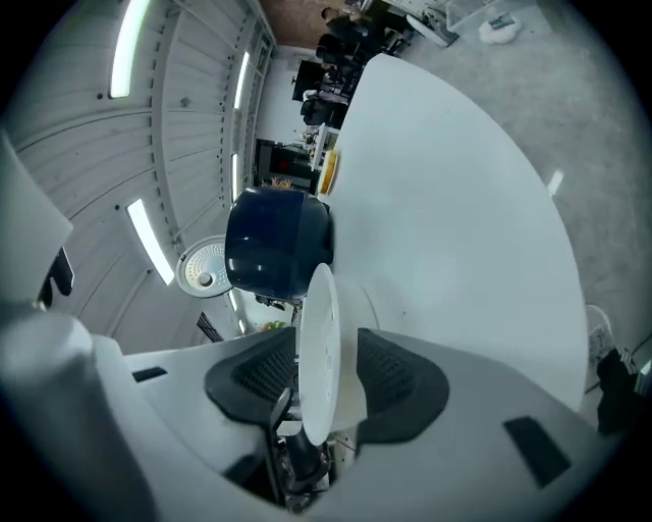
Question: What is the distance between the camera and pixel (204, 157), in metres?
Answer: About 2.185 m.

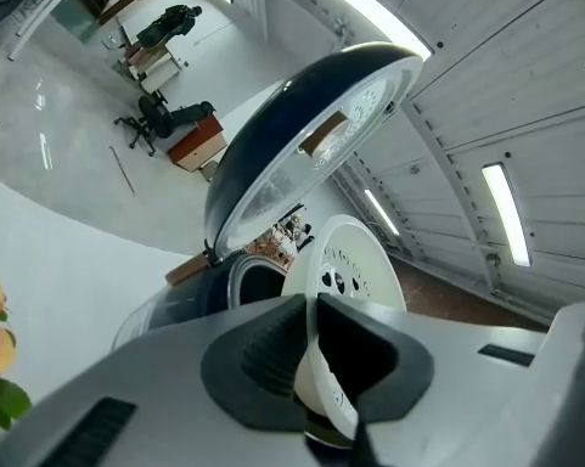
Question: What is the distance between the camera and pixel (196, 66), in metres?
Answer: About 2.321 m.

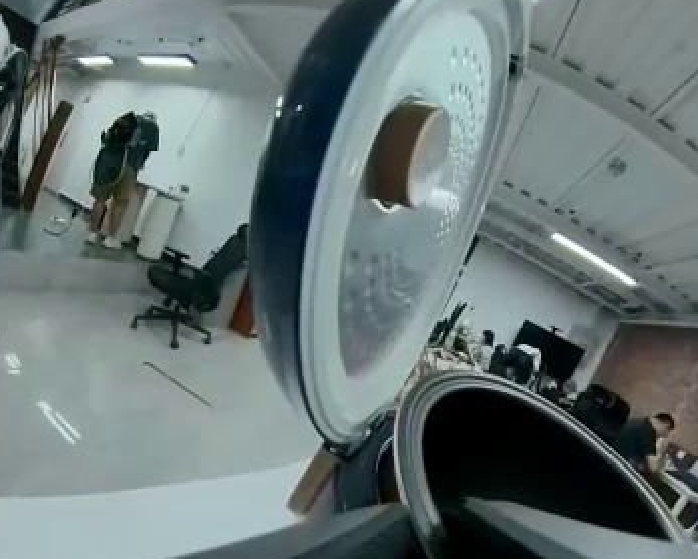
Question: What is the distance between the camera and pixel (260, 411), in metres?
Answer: About 1.972 m.

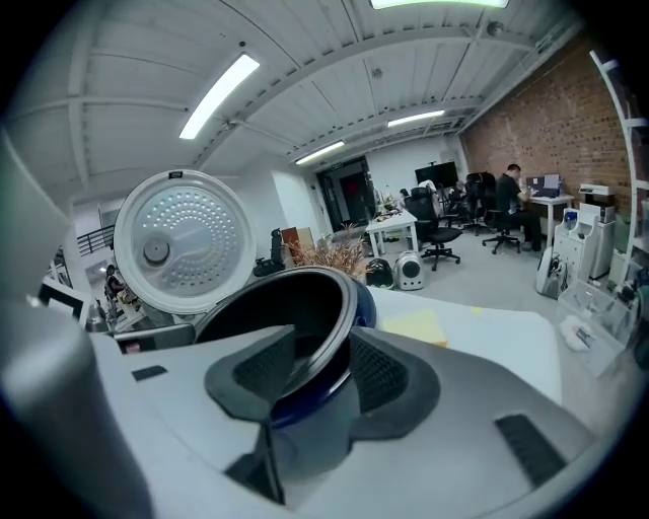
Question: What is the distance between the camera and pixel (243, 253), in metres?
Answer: About 0.306 m.

